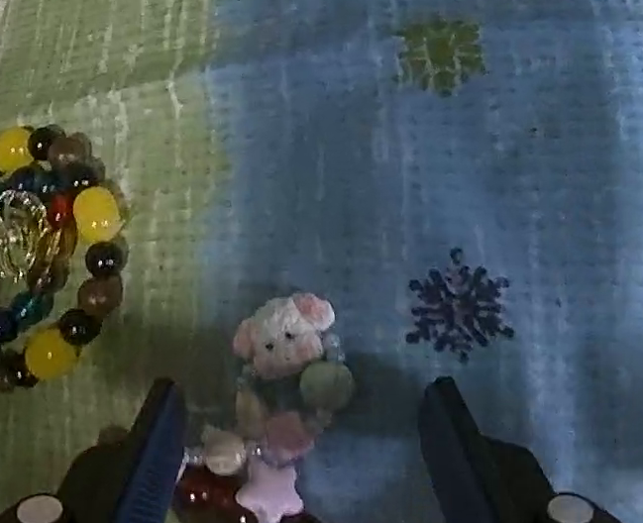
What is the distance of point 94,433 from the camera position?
14.2 cm

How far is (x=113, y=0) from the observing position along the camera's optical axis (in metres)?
0.165

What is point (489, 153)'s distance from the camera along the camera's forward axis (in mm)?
127

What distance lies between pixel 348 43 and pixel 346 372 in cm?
7.8

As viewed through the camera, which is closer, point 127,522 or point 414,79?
point 127,522

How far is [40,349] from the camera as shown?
0.472ft

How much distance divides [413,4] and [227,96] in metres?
0.052

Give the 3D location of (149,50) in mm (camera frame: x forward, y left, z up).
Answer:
(157, 48, 59)

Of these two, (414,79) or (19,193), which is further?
(19,193)

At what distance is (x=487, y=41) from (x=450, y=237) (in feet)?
0.157

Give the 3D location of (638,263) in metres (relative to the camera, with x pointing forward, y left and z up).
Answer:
(0.114, -0.066, -0.001)

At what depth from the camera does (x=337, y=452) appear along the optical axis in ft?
0.406

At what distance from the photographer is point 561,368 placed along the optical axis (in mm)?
115

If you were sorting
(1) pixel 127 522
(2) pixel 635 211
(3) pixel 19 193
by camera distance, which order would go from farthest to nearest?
(3) pixel 19 193
(2) pixel 635 211
(1) pixel 127 522

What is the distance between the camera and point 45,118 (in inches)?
6.41

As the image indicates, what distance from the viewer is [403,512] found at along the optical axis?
117 millimetres

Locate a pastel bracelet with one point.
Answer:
(276, 400)

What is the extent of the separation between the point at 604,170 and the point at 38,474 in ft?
0.520
